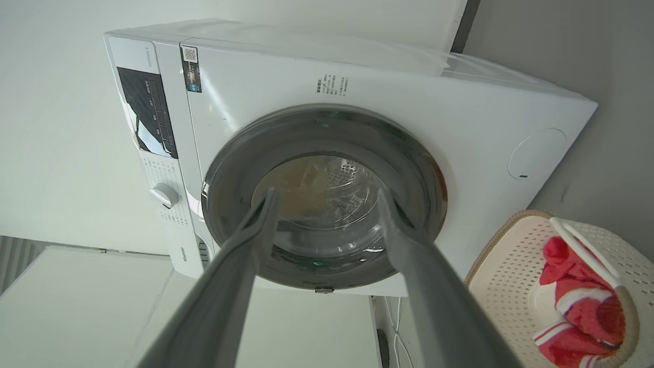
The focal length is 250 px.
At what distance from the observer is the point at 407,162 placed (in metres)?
0.436

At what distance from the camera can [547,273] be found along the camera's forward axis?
1.487ft

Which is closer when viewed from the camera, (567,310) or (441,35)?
(567,310)

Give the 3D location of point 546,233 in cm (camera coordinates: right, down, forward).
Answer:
(41.1, 9.6, 45.1)

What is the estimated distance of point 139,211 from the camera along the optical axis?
1.694 meters

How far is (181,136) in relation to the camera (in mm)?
445

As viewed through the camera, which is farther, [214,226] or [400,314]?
[400,314]

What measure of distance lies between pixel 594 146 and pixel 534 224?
19.0 cm

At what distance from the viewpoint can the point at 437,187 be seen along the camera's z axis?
459 mm

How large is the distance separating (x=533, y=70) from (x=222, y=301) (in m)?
0.809

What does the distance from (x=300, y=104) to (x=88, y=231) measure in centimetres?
234.6

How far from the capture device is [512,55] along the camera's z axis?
65.9 cm

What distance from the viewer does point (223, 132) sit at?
0.436 metres

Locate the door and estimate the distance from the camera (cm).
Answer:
[240,154], 41.9 cm

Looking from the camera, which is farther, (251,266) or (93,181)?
(93,181)

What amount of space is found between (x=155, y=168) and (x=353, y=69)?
42.4cm

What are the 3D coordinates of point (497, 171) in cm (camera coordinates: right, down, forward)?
(34.1, -1.9, 48.9)

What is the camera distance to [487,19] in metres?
0.766
